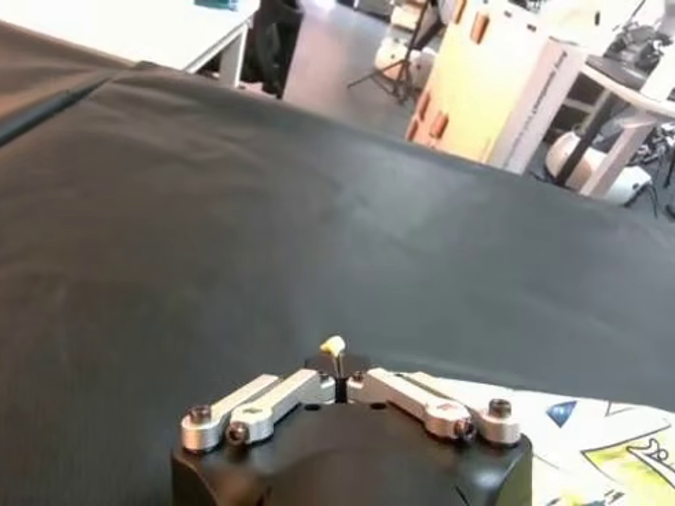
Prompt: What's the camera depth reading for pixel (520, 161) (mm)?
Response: 1182 millimetres

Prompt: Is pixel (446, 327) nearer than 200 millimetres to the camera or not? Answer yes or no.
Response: No

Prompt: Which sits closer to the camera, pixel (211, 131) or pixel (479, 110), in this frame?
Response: Pixel (211, 131)

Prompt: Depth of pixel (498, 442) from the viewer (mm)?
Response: 150 millimetres

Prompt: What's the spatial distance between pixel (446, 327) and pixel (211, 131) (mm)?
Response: 267 millimetres

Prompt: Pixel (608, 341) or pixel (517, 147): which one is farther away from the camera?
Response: Pixel (517, 147)

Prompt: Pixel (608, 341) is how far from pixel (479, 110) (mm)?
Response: 1050 millimetres

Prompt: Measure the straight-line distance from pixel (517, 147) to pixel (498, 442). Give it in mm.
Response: 1128 millimetres

